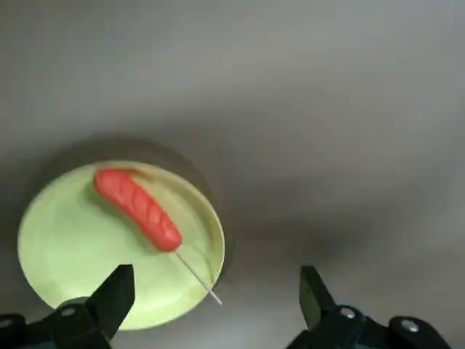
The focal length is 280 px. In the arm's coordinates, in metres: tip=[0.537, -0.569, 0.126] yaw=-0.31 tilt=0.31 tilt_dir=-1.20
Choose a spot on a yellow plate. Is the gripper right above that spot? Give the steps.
Yellow plate: at (80, 247)
Where the gripper would land: (200, 183)
Gap right in the picture ~ -0.121 m
Gap up in the picture ~ -0.057 m
Picture right, in the arm's axes = (cos(yaw), sin(yaw)) = (cos(-0.31), sin(-0.31)) = (0.952, -0.305)
Picture up, in the arm's axes = (-sin(yaw), cos(yaw)) = (0.305, 0.952)
Move = gap right * picture right + gap up * picture up = -0.121 * (0.952, -0.305) + (-0.057) * (0.305, 0.952) = (-0.133, -0.017) m
New position = tip + move = (0.537, -0.569) + (-0.133, -0.017) = (0.404, -0.586) m
Length of the move = sqrt((-0.133)**2 + (-0.017)**2) = 0.134 m
Lined up (within 0.02 m)? 0.134 >= 0.02, so no
